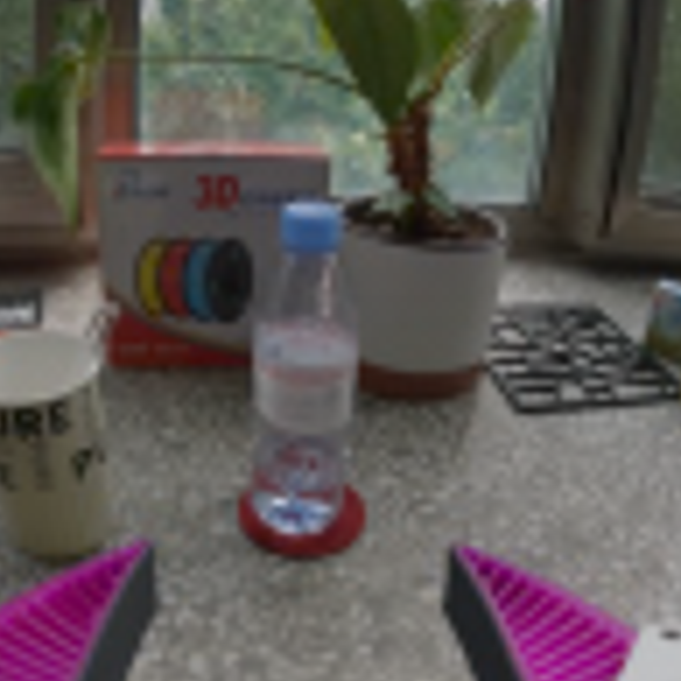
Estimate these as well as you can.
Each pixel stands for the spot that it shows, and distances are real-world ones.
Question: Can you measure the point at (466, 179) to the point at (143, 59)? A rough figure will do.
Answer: Measured point to point, the point at (466, 179) and the point at (143, 59) are 53 centimeters apart.

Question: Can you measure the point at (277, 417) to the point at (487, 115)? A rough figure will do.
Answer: Measured point to point, the point at (277, 417) and the point at (487, 115) are 74 centimeters apart.

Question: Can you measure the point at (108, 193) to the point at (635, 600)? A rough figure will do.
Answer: Measured point to point, the point at (108, 193) and the point at (635, 600) are 53 centimeters apart.

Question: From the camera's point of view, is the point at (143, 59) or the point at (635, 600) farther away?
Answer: Depth comparison of the point at (635, 600) and the point at (143, 59): the farther is the point at (143, 59).

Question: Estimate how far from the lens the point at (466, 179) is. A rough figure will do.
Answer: From the look of it, the point at (466, 179) is 96 centimeters from the camera.

